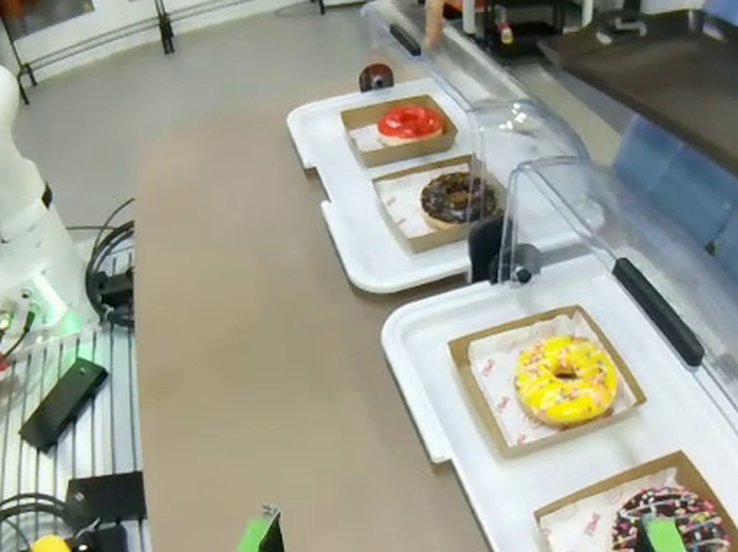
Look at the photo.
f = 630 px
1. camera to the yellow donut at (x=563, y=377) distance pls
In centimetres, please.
55.5 cm
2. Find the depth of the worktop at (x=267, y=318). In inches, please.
26.4 in
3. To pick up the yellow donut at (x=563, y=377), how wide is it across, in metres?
0.090 m
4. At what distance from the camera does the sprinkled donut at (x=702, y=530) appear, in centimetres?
43.8 cm
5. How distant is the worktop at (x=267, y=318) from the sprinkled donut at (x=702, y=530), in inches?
18.8 in
